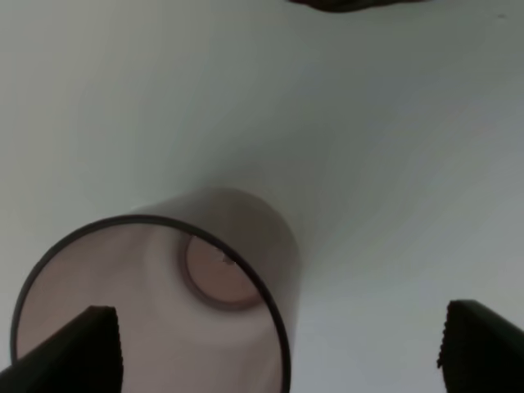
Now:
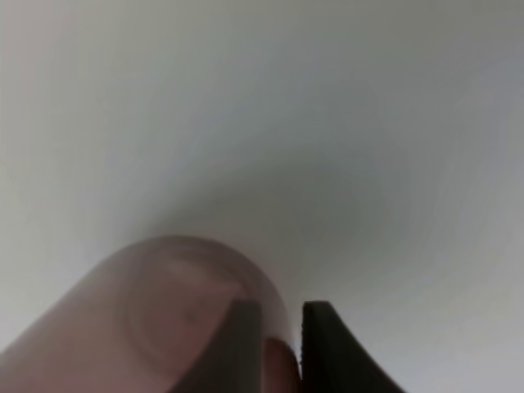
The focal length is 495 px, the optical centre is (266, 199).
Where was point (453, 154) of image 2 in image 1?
[429, 139]
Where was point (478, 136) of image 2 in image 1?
[447, 127]
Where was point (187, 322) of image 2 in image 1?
[234, 263]
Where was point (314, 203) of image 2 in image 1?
[330, 174]
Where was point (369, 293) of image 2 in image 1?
[369, 242]
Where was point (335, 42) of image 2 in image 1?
[346, 60]
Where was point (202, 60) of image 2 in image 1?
[253, 72]
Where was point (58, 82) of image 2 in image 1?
[152, 86]
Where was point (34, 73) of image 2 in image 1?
[136, 79]
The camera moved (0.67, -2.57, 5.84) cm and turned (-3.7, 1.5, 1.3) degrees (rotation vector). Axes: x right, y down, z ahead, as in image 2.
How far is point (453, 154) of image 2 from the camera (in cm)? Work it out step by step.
In image 1: (429, 139)
Lens distortion: small
Corrected for the turn = (429, 139) rotated by (3.7, -1.5, -1.3) degrees = (415, 103)
Shift in y = 103 - 154 = -51 px
Pixels from centre = 103 - 199 = -96 px
Depth = (focal length * move down - pixels from centre * move ahead) / shift = (495 * (-2.57) - (-96) * 5.84) / (-51) = (-1272.15 - (-560.64)) / (-51) = -711.51 / (-51) = 14.0 cm
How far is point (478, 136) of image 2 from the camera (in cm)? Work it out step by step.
In image 1: (447, 127)
Lens distortion: small
Corrected for the turn = (447, 127) rotated by (3.7, -1.5, -1.3) degrees = (432, 91)
Shift in x = 432 - 478 = -46 px
Pixels from centre = 432 - 266 = 166 px
Depth = (focal length * move right - pixels from centre * move ahead) / shift = (495 * 0.67 - 166 * 5.84) / (-46) = (331.65 - 969.44) / (-46) = -637.79 / (-46) = 13.9 cm
